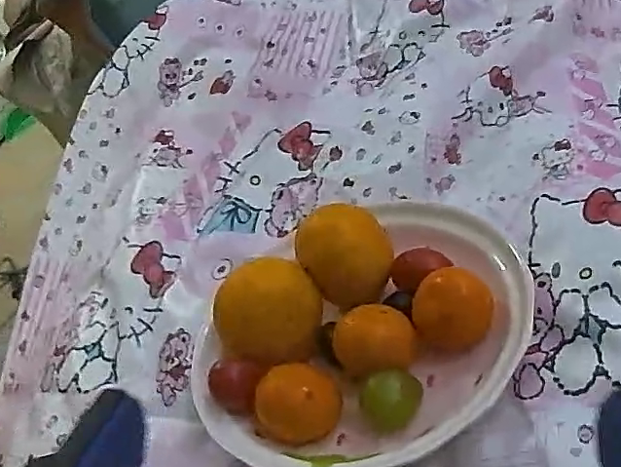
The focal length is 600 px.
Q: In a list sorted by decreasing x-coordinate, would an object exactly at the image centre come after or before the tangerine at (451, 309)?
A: after
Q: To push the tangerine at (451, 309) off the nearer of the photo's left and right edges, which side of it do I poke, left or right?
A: left
